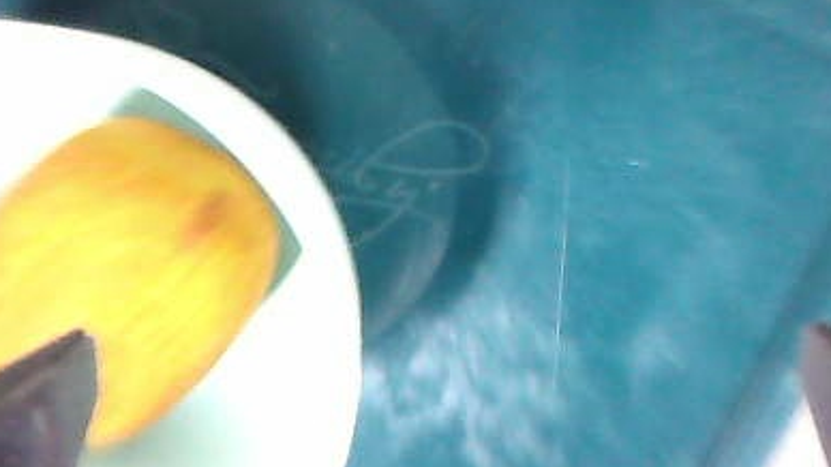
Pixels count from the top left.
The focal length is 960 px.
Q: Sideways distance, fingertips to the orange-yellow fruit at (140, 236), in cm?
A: left 5.8cm
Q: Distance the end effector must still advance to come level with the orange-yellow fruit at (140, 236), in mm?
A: 54mm
